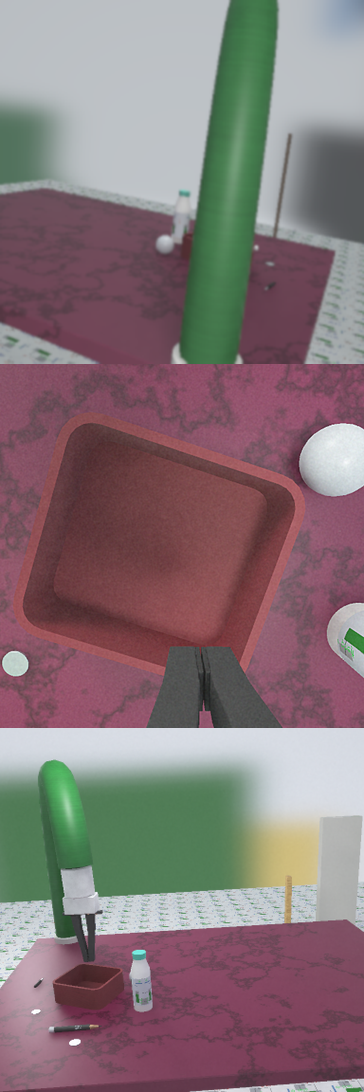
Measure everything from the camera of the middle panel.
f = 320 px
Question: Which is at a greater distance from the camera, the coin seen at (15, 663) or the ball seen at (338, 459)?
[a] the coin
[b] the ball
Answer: [a] the coin

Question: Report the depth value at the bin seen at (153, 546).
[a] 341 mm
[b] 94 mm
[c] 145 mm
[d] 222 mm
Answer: [d] 222 mm

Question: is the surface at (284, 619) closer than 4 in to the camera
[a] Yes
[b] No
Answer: [b] No

